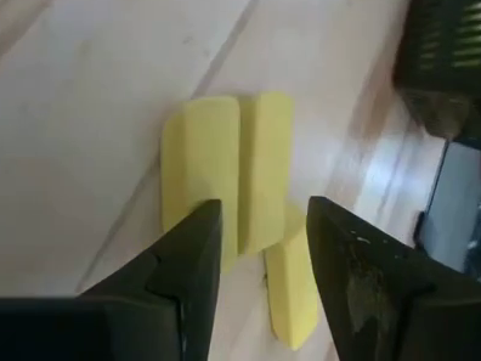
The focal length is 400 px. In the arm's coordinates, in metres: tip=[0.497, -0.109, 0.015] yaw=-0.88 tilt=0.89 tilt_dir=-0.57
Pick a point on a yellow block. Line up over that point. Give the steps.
Yellow block: at (201, 134)
Where the gripper would land: (232, 206)
Gap right in the picture ~ -0.014 m
Gap up in the picture ~ 0.022 m
Picture right, in the arm's axes = (cos(yaw), sin(yaw)) = (cos(-0.88), sin(-0.88)) = (0.637, -0.771)
Picture up, in the arm's axes = (-sin(yaw), cos(yaw)) = (0.771, 0.637)
Move = gap right * picture right + gap up * picture up = -0.014 * (0.637, -0.771) + 0.022 * (0.771, 0.637) = (0.008, 0.025) m
New position = tip + move = (0.497, -0.109) + (0.008, 0.025) = (0.505, -0.084) m
Length of the move = sqrt(0.008**2 + 0.025**2) = 0.026 m
Lined up before moving (within 0.02 m)? 0.026 >= 0.02, so no
